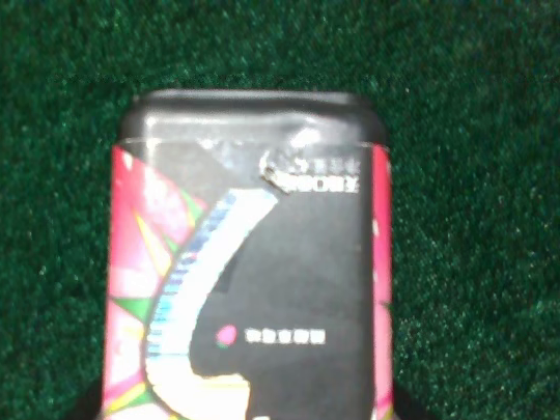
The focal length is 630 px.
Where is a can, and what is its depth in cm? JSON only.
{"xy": [244, 312], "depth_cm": 8.2}
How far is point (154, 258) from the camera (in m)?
0.082
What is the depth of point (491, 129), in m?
0.138
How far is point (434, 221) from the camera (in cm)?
13.5
